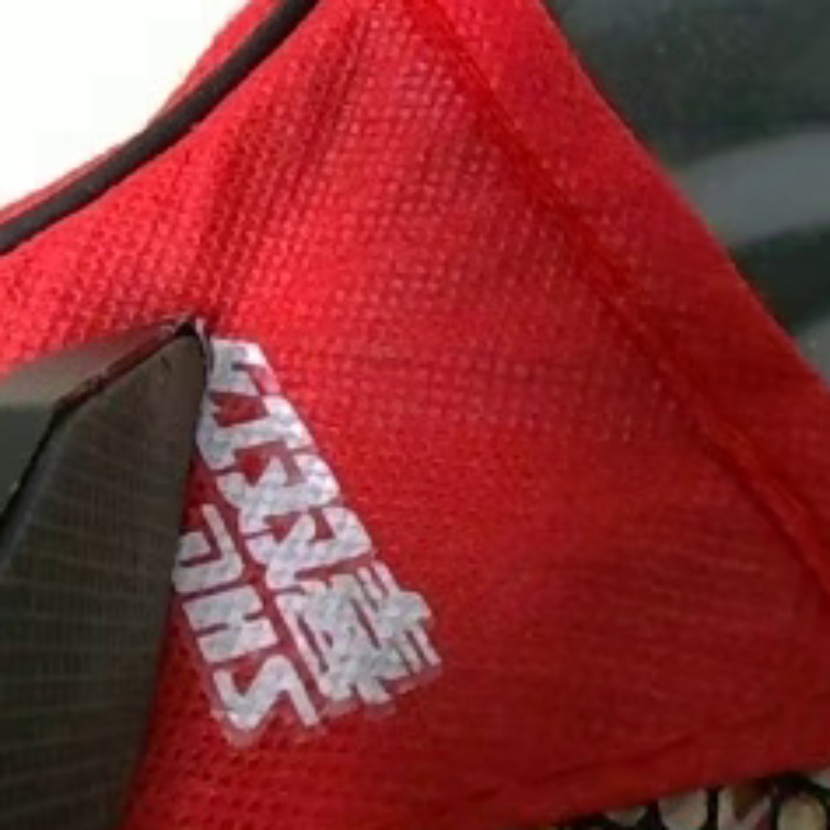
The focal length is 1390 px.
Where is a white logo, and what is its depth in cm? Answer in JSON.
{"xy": [302, 621], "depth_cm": 9.2}
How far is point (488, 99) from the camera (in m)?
0.111
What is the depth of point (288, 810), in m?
0.086
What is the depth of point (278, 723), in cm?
8.9
